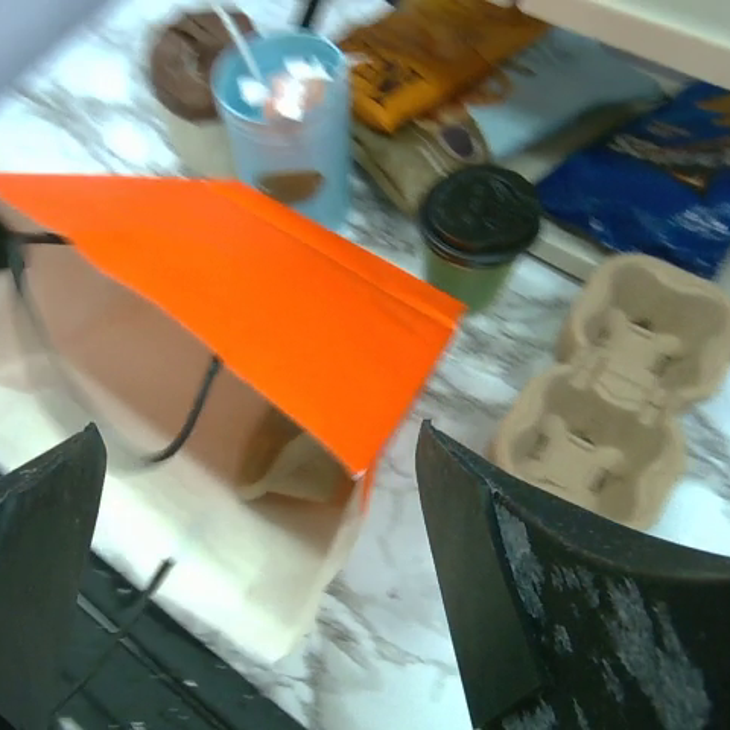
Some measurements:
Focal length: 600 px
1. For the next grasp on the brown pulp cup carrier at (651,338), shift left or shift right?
Easy: right.
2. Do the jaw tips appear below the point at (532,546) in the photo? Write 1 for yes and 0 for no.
0.
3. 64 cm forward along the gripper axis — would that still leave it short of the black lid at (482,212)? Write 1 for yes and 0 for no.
0
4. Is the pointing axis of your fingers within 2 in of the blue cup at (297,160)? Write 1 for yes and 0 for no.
0
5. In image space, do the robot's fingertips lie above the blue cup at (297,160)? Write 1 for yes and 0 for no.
0.
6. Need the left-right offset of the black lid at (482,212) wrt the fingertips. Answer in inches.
My estimate is 6.1 in right.
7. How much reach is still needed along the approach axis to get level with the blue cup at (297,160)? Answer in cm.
Still 35.1 cm.
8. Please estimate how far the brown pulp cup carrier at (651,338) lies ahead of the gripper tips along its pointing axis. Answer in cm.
It's 22.5 cm.
